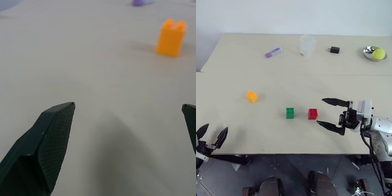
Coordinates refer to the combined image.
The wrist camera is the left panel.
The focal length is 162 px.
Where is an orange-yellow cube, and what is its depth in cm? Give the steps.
Location: (171, 36)
Endpoints: (160, 33), (182, 40)
Span in the image = √((182 - 160)² + (40 - 33)²) = 23 px
True span ≈ 3.1 cm
Depth = focal length · true span / span in the image = 162 · 3.1 / 23 = 21.8 cm
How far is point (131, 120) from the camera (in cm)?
14.7
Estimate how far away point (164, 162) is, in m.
0.116
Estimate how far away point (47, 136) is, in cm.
6.4
